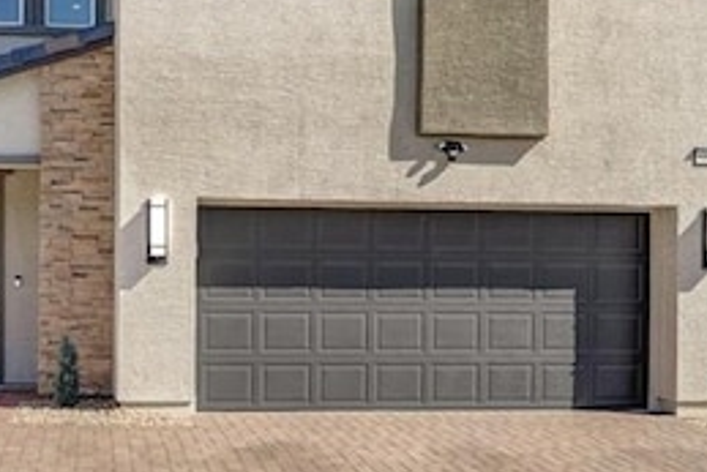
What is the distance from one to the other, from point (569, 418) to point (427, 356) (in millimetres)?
1729

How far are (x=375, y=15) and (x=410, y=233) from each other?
2.57 m

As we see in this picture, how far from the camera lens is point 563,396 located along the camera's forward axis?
1285 cm

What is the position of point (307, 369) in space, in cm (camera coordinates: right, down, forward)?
(-56, 155, 1208)

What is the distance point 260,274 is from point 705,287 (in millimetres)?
5210

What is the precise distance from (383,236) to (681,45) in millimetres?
4127

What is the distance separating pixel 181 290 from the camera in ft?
37.8

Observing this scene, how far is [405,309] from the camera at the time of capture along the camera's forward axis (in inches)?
487

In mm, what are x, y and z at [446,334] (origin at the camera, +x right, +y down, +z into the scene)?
(1060, 1153, 12494)

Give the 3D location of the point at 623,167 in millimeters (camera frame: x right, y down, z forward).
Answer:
(3106, -804, 12565)

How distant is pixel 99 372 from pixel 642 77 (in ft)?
23.9

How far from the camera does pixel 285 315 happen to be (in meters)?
12.1

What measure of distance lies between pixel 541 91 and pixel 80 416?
6356mm

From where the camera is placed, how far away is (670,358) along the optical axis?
1279 cm

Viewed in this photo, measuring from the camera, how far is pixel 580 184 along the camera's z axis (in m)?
12.5

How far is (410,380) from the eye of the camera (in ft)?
40.6

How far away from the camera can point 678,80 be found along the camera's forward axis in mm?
12646

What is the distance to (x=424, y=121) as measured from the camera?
11.9 metres
